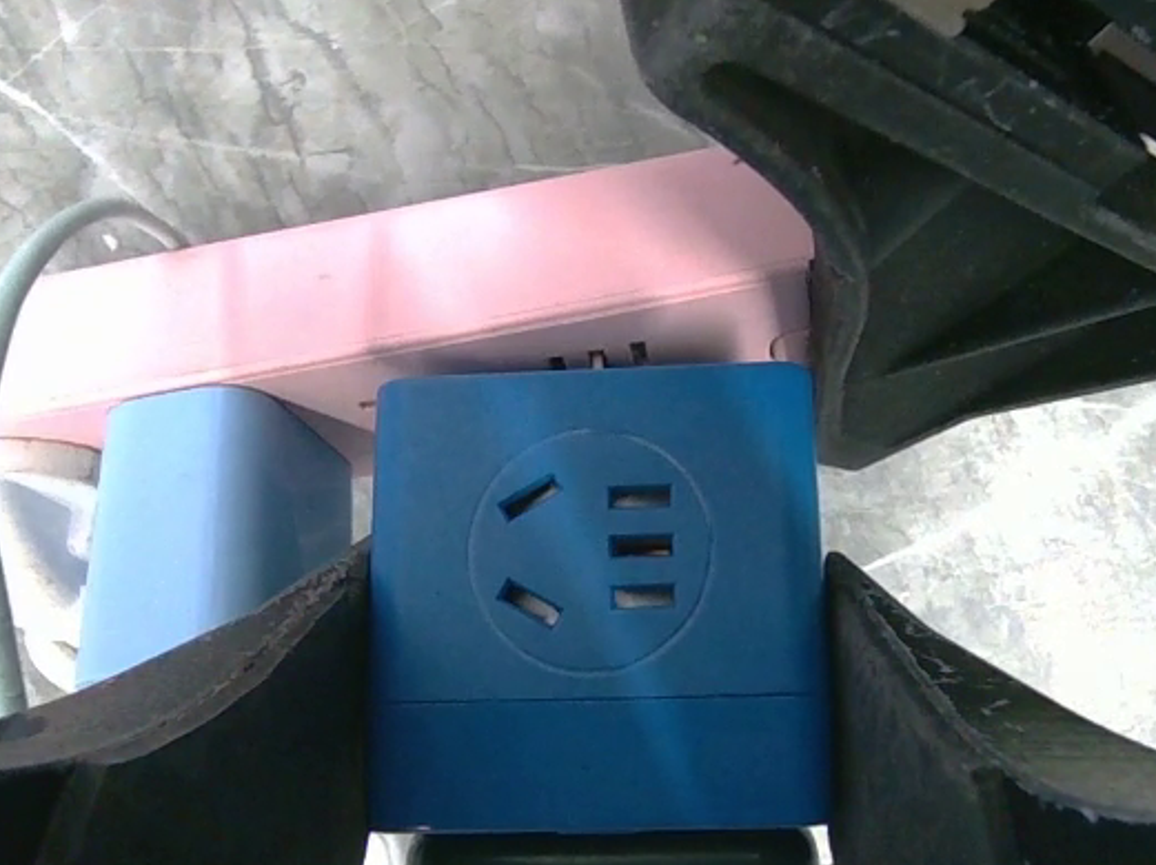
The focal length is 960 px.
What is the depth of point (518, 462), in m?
0.12
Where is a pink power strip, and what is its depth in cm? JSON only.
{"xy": [642, 256], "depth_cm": 13.9}
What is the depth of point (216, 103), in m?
0.23
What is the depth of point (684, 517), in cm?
12.0
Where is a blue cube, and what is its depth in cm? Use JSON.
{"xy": [595, 548], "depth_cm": 12.0}
